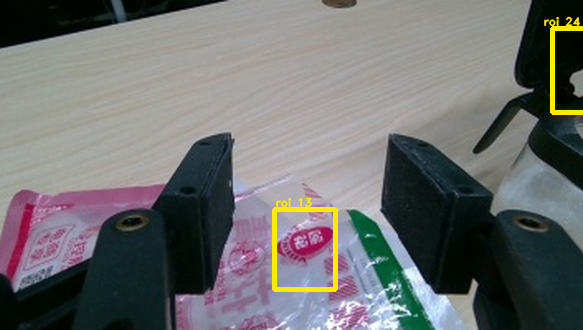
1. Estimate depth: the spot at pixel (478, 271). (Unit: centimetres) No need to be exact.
8 cm
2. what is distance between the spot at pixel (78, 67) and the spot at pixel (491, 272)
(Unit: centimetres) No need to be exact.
42 cm
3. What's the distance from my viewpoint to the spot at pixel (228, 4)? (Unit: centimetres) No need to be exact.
50 cm
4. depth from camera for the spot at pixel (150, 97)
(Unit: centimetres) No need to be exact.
34 cm
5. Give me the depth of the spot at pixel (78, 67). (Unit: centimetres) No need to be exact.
37 cm
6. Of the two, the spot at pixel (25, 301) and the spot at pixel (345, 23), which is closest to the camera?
the spot at pixel (25, 301)
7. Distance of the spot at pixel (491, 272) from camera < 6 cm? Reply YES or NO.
NO
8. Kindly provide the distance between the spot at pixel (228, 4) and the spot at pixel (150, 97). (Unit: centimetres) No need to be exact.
23 cm
